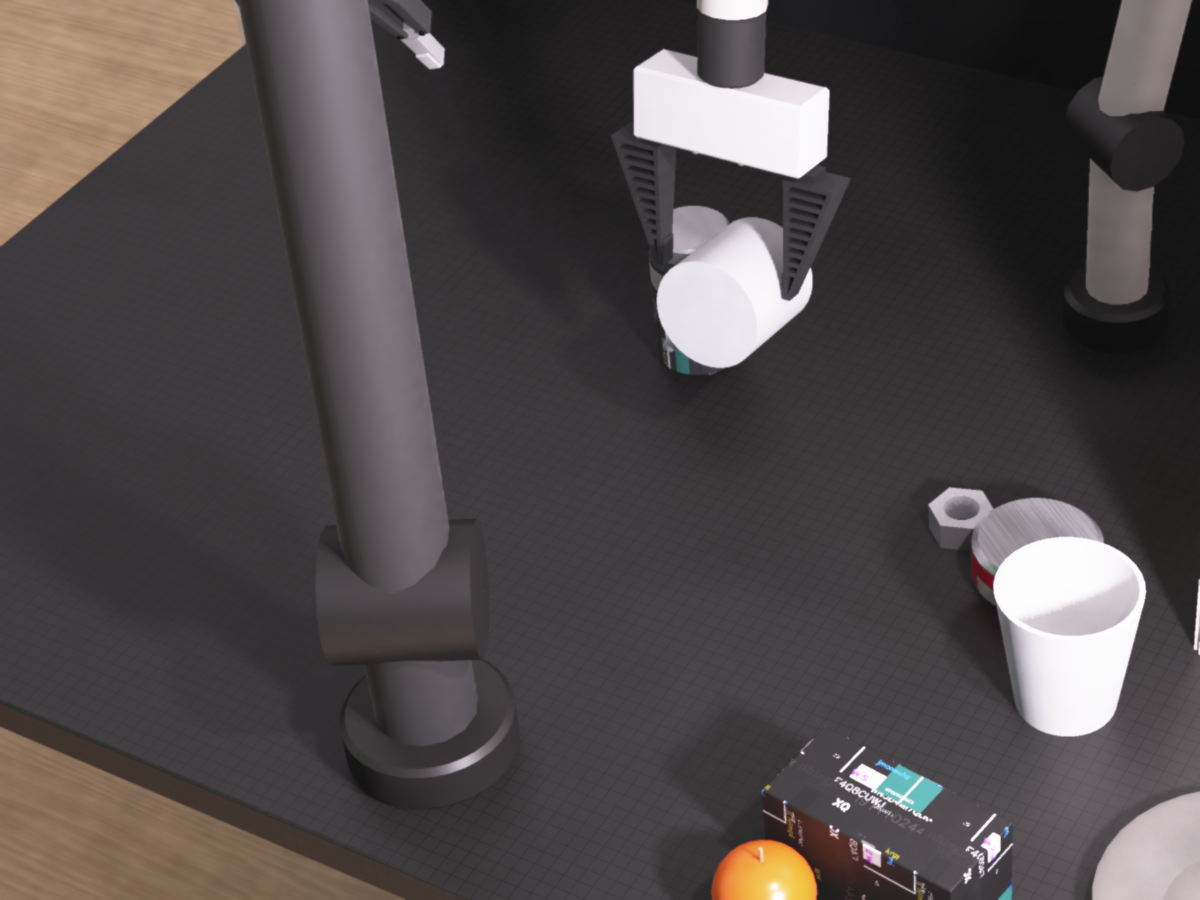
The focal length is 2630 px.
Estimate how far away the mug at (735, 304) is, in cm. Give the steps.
Real size ≈ 7.5 cm
Endpoints: (694, 251), (764, 341)
Apparent size = √((764 − 694)² + (341 − 251)²) = 114 px
Depth = focal length × real size / apparent size = 2630 × 7.5 / 114 = 173.0 cm
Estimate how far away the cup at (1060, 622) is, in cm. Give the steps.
Real size ≈ 11.9 cm
Endpoints: (1033, 726), (1082, 539)
Apparent size = √((1082 − 1033)² + (726 − 539)²) = 193 px
Depth = focal length × real size / apparent size = 2630 × 11.9 / 193 = 162.2 cm
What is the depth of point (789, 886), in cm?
149.0
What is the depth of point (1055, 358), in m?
1.91
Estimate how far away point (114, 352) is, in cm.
201.3
